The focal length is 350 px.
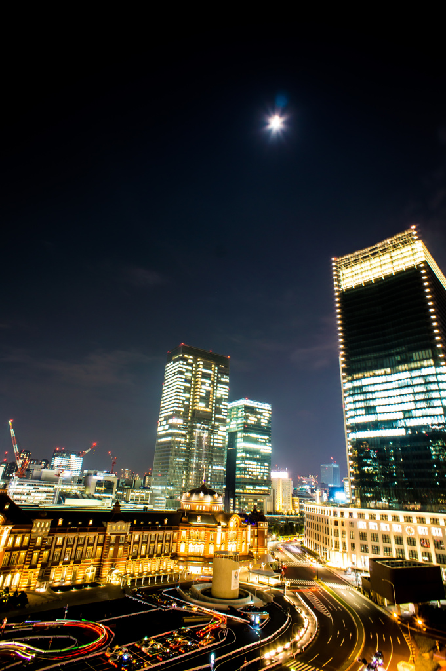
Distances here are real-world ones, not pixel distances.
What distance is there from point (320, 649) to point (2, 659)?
47.3 meters

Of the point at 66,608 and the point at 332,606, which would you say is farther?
the point at 332,606

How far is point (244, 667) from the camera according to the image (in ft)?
160

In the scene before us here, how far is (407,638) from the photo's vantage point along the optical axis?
63.8 metres

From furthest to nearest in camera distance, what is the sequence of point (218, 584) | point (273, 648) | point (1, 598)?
point (218, 584) > point (1, 598) > point (273, 648)

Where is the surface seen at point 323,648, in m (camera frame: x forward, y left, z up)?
(57.03, -16.44, -51.15)

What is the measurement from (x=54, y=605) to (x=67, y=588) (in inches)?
458

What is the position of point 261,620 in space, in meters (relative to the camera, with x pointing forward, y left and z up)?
(67.44, -7.41, -55.16)

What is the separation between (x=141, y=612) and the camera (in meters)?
67.6

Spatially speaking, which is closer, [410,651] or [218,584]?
[410,651]

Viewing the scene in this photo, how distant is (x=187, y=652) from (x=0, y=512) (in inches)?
2037

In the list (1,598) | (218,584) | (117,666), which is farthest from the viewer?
(218,584)

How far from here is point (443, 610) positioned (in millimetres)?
74625

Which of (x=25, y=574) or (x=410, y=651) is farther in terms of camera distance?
(x=25, y=574)

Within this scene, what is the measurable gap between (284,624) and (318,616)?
10.5m

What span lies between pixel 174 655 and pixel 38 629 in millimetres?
24002

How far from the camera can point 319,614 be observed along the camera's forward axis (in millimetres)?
73625

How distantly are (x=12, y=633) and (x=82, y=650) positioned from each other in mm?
13467

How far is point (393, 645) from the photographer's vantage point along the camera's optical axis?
197 ft

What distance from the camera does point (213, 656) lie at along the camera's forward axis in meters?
51.1

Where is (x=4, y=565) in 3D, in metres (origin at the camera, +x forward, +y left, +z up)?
(74.88, 46.90, -49.29)

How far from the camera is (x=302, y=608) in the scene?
76750 mm

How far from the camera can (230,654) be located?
52.6 meters
